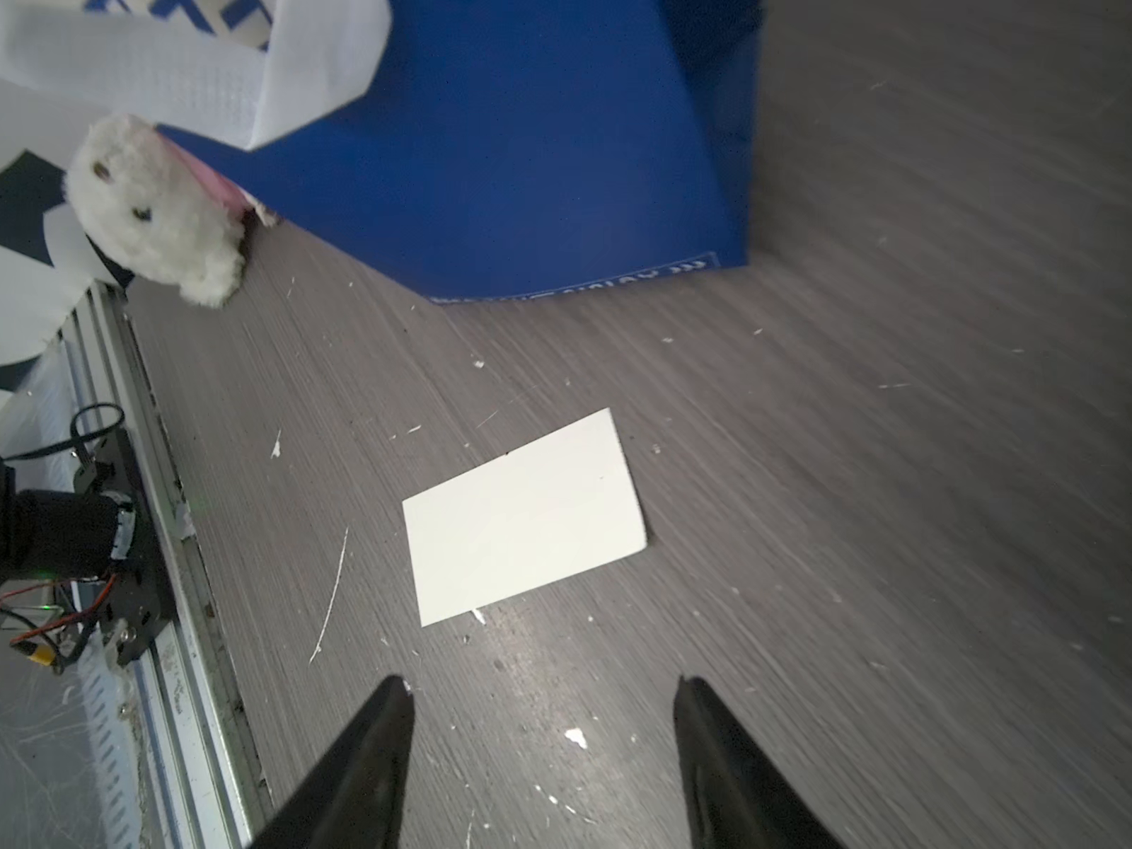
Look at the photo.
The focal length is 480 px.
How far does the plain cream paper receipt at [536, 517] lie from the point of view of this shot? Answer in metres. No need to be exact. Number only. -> 0.25
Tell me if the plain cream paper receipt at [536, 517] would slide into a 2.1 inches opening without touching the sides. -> nope
